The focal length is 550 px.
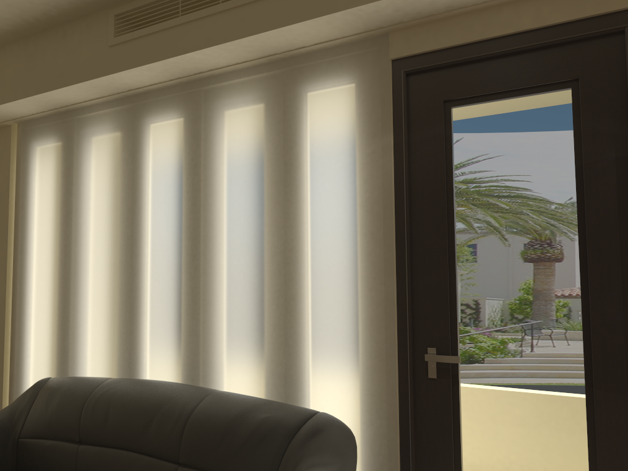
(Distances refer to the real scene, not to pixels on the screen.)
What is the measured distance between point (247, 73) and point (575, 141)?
5.47 ft

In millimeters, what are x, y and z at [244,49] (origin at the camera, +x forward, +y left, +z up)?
(2749, 350, 933)

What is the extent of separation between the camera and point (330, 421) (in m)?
2.34

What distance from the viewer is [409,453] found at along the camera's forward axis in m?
2.40

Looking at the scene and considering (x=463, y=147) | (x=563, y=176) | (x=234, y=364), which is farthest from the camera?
(x=234, y=364)

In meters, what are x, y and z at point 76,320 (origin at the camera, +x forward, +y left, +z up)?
(3.51, 1.52, -0.55)

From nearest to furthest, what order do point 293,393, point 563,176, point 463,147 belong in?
point 563,176, point 463,147, point 293,393

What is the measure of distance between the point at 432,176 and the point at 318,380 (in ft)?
3.61

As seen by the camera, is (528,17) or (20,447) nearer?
(528,17)

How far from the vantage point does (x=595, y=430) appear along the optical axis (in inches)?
82.4

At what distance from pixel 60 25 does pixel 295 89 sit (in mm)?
1620

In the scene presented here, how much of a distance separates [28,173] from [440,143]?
116 inches

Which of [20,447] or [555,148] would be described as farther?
[20,447]

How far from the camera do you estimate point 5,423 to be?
3092 millimetres

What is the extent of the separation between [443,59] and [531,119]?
1.54 ft

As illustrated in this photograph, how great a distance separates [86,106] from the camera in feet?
11.8

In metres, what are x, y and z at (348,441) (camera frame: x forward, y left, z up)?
(2.28, -0.14, -0.86)

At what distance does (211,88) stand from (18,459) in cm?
231

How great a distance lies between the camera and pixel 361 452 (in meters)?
2.50

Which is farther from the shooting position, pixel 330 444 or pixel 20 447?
pixel 20 447

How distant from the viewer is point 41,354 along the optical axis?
367 cm

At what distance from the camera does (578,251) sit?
2175mm

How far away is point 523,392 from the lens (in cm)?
224
